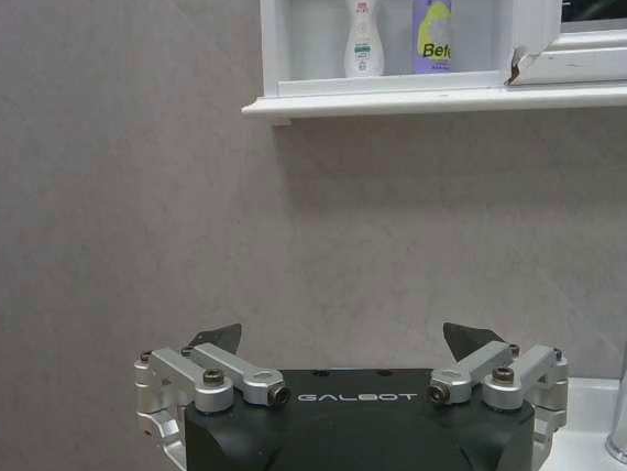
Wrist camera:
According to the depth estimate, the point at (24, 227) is 71 centimeters from the camera.
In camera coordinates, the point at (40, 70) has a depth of 66 centimeters.
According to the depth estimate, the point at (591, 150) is 55 centimeters from the camera.
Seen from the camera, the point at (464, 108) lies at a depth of 47 centimeters.
